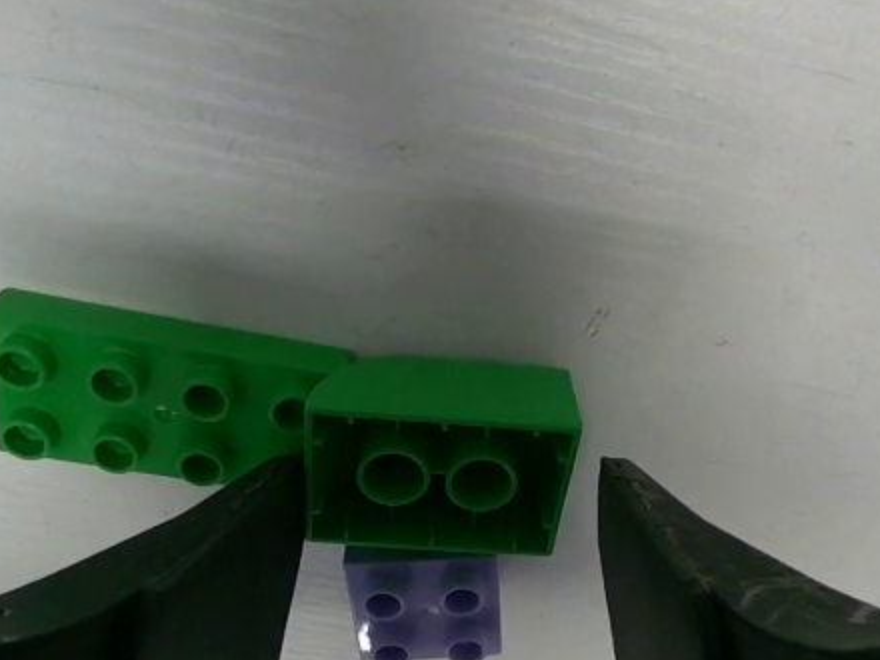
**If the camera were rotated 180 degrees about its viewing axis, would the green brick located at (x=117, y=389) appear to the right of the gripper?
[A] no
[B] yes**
[B]

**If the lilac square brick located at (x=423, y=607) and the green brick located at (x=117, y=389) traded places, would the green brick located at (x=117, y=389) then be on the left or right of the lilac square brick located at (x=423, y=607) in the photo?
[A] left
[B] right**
[B]

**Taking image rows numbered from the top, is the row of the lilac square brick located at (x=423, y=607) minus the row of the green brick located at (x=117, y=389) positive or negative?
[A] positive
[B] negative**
[A]

